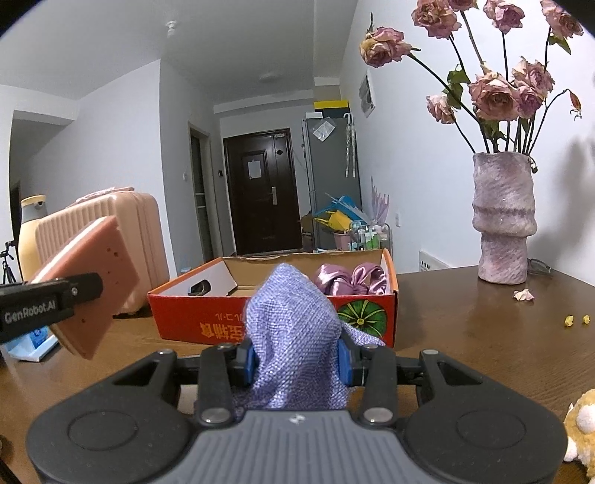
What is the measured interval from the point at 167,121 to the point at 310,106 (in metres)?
2.64

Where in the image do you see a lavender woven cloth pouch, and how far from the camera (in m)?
(293, 335), 0.108 m

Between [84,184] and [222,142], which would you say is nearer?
[84,184]

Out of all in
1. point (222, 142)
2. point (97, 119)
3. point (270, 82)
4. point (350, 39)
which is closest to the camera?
point (350, 39)

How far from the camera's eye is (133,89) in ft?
7.09

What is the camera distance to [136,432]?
4.4cm

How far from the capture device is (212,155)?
391.8cm

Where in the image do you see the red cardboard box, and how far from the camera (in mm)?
(226, 318), 323 mm

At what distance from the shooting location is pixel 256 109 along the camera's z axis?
417.2 cm

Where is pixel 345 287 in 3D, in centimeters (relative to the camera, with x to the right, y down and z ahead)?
(5.9, 2.3, 34.4)

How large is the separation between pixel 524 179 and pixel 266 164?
4.59m

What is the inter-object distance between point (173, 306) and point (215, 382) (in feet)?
1.00

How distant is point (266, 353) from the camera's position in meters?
0.10

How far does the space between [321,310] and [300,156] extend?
4759 mm

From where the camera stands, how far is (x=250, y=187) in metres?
4.62

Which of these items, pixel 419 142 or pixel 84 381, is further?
pixel 419 142

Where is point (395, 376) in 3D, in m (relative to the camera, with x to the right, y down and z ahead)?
(0.029, 0.032, 0.075)

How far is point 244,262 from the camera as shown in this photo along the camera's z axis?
0.55m

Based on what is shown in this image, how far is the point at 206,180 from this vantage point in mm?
3853
